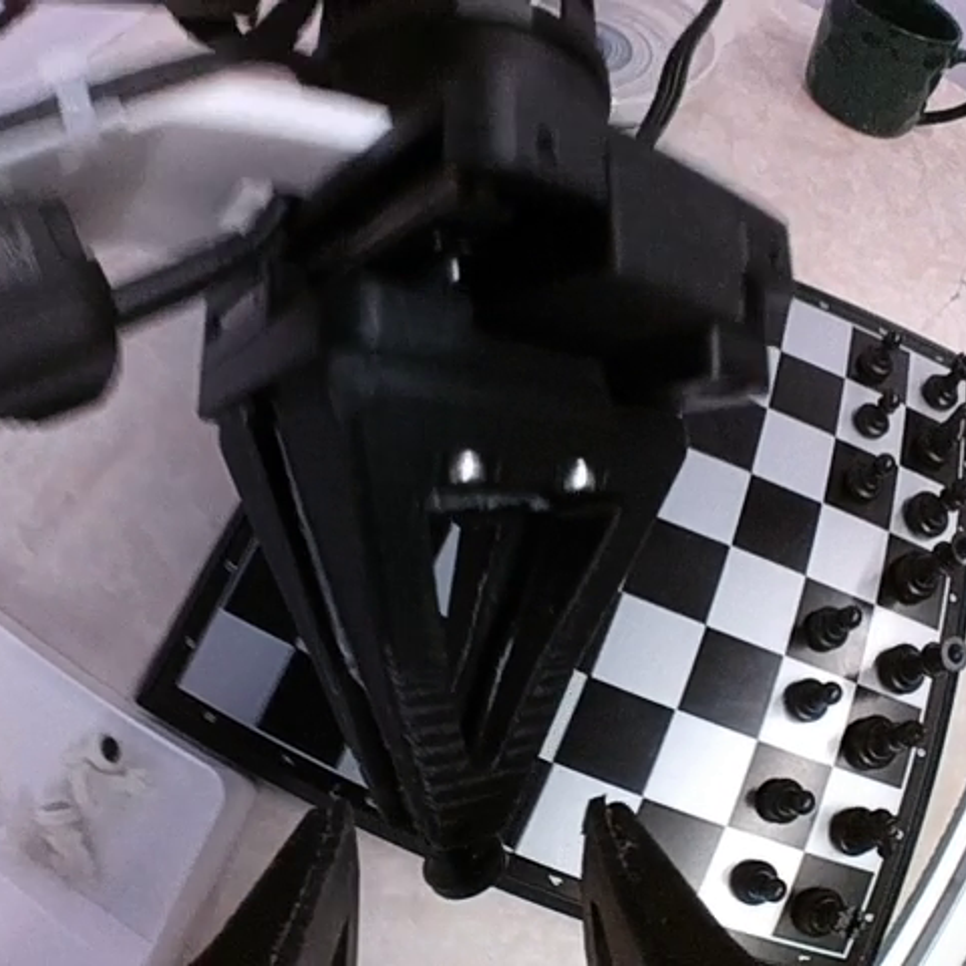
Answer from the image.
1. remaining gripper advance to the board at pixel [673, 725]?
about 10.0 centimeters
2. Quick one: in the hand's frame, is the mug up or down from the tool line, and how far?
up: 17.7 centimeters
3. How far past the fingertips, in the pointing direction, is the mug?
about 32.2 centimeters
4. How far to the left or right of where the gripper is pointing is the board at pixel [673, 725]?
right: 7.1 centimeters
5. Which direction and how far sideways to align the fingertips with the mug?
right: 24.6 centimeters
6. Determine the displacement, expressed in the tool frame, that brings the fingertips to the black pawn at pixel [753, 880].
right: 9.5 centimeters, then down: 11.3 centimeters, then forward: 5.4 centimeters
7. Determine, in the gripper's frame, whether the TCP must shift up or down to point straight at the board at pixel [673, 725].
down
